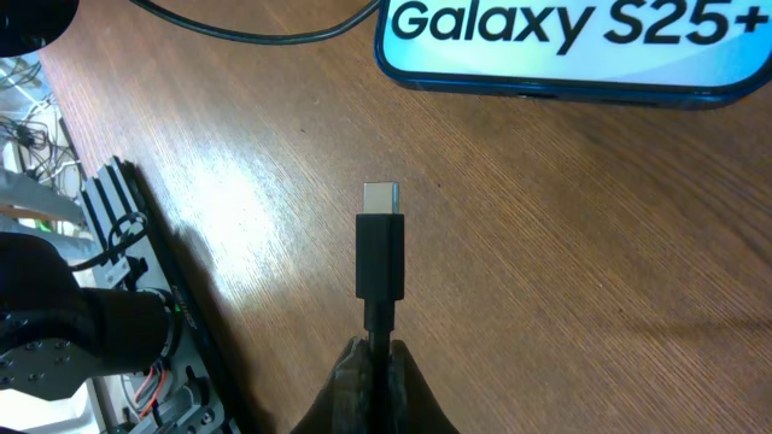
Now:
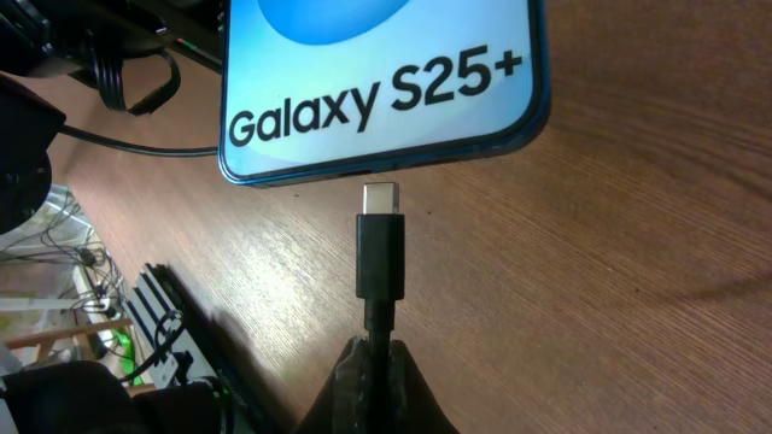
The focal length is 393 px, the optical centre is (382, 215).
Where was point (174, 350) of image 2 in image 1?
[128, 253]
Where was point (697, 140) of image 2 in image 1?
[716, 188]
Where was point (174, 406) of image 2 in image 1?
[125, 311]
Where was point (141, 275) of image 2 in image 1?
[105, 167]
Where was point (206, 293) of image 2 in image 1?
[176, 205]
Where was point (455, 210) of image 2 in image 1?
[466, 190]
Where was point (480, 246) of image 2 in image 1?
[482, 231]
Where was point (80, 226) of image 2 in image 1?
[24, 100]
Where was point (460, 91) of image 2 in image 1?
[688, 36]
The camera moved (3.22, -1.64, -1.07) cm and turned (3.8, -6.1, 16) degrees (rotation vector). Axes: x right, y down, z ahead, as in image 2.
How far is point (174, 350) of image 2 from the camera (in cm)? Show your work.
Same point in image 1: (128, 253)
Lens distortion: small
With the camera's turn undone = (128, 253) rotated by (-3.8, 6.1, -16) degrees = (203, 336)
Parallax in x = 203 - 174 = 29 px
Pixels from centre = 203 - 382 = -179 px
Depth = (focal length · move right - pixels from centre · move ahead) / parallax = (393 · 3.22 - (-179) · (-1.07)) / 29 = (1265.46 - 191.53) / 29 = 1073.93 / 29 = 37.0 cm
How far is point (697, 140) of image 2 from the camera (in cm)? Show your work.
Same point in image 1: (716, 188)
Lens distortion: small
With the camera's turn undone = (716, 188) rotated by (-3.8, 6.1, -16) degrees = (771, 107)
Parallax in x = 771 - 697 = 74 px
Pixels from centre = 771 - 382 = 389 px
Depth = (focal length · move right - pixels from centre · move ahead) / parallax = (393 · 3.22 - 389 · (-1.07)) / 74 = (1265.46 - (-416.23)) / 74 = 1681.69 / 74 = 22.7 cm
